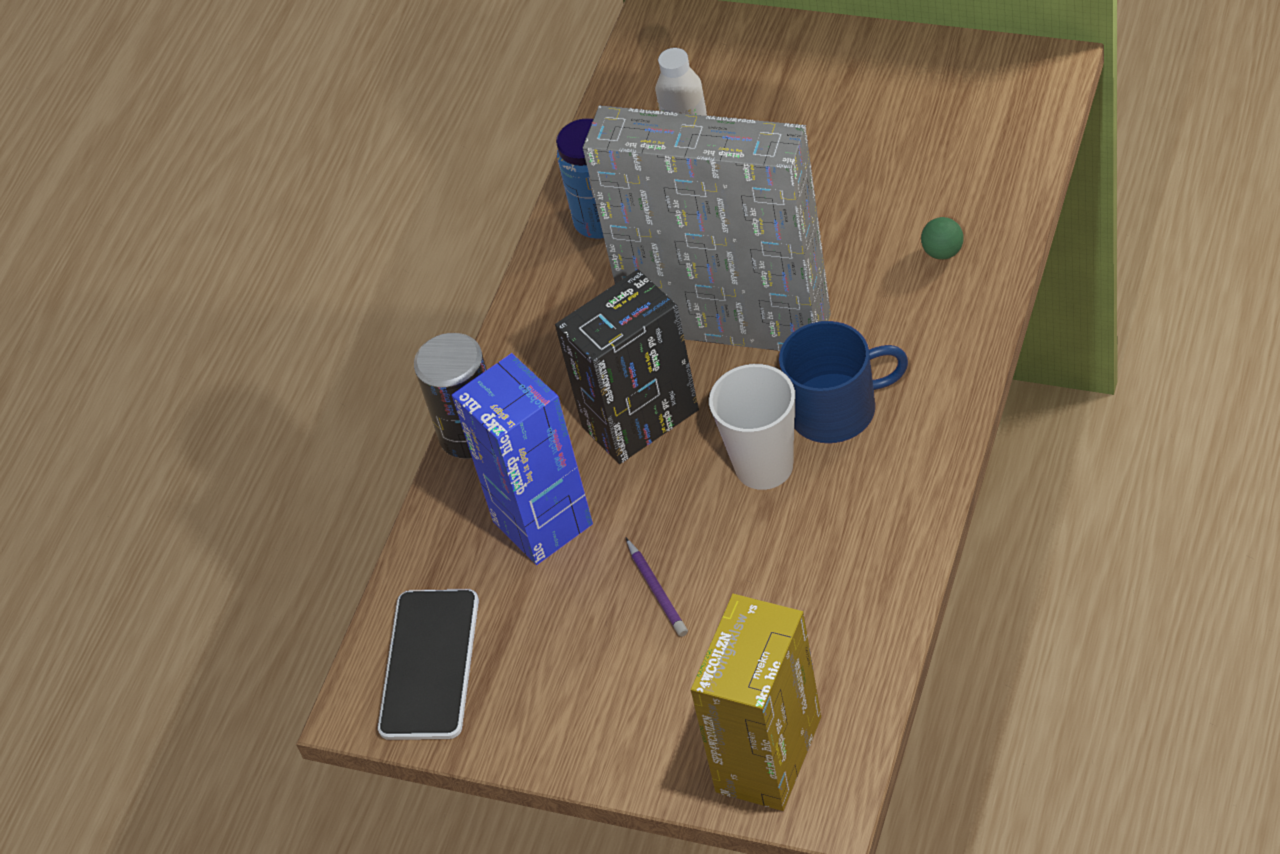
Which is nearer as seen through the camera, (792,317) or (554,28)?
(792,317)

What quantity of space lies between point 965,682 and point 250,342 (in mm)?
1105

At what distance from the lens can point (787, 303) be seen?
2.497 meters

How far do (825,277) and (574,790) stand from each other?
58.1 centimetres

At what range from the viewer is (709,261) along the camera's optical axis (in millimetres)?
2478

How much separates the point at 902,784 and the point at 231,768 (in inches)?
31.36

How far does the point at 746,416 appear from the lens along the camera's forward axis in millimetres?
2460

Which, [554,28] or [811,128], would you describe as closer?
[811,128]

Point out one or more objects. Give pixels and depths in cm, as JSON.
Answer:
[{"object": "ball", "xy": [942, 238], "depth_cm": 257.1}]

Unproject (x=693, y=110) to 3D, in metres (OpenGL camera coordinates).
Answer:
(0.055, 0.328, -2.678)

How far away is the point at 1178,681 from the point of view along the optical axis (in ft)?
9.713

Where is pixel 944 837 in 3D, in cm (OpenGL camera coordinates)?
(33.9, -45.8, -288.3)

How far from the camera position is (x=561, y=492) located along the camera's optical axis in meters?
2.400

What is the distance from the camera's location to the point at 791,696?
7.175 feet

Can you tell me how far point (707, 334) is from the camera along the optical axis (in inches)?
101.20

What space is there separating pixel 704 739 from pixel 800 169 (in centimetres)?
54.1

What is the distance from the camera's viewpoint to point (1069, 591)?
305.6 cm

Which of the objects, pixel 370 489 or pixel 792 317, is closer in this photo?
pixel 792 317
